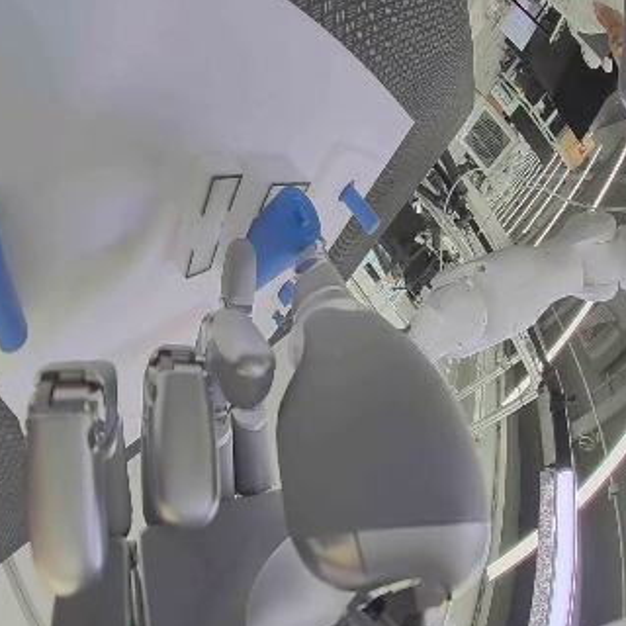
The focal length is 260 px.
Input: Need to know if the point at 372,90 is further from the camera than the point at 364,57. Yes or no?
Output: Yes.
Input: For the log: distance between the point at 364,57 and the point at 372,90? In millimetres, please.
Output: 35 mm.
Input: Is the point at 100,288 located more distant from the camera compared to the point at 433,114? Yes or no?
Output: No.
Input: Depth to the point at 409,276, please. In millimetres, please.
Output: 1724 mm.
Input: Checking: how far is the point at 355,53 from my camera right now? In millimetres, please.
Output: 139 mm.
